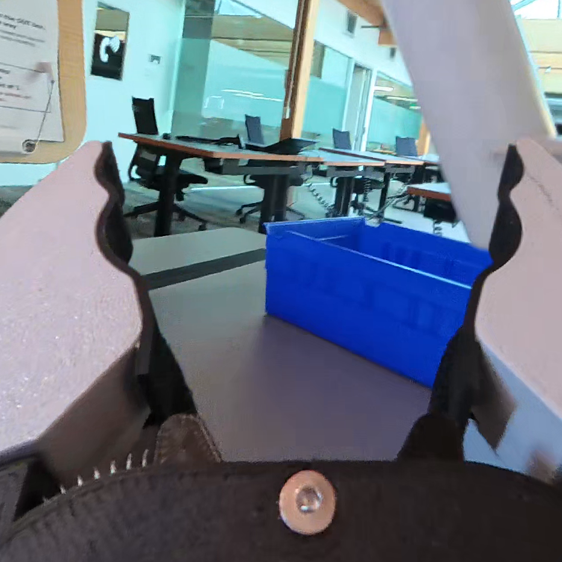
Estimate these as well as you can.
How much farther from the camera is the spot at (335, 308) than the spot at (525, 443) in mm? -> Roughly 435 millimetres
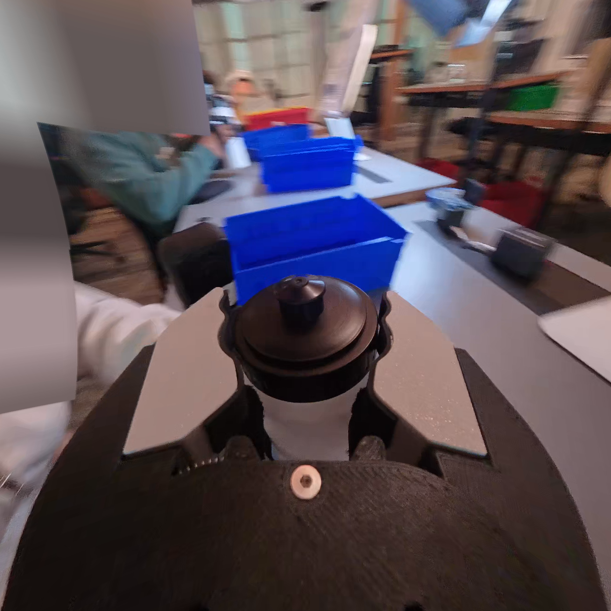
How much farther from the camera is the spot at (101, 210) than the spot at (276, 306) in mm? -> Roughly 3246 millimetres
